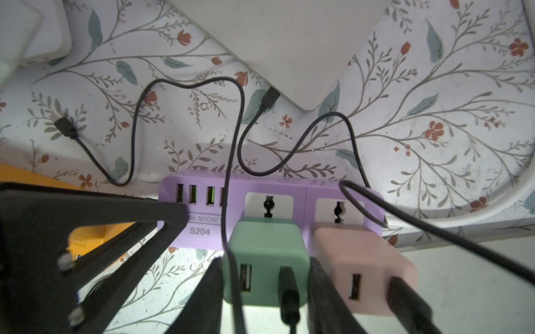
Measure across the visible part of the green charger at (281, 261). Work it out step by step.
True size: about 3.4 cm
Edge pixels: (236, 260), (310, 263)
Apparent size = sqrt((310 - 236)^2 + (263 - 260)^2) = 74 px
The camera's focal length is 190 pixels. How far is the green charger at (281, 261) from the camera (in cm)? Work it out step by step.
Distance = focal length * true size / apparent size = 190 * 3.4 / 74 = 8.7 cm
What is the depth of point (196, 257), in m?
0.166
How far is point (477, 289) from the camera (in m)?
0.152
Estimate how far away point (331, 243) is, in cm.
10.5
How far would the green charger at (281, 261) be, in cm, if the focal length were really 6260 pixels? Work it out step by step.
Distance = focal length * true size / apparent size = 6260 * 3.4 / 74 = 287.6 cm
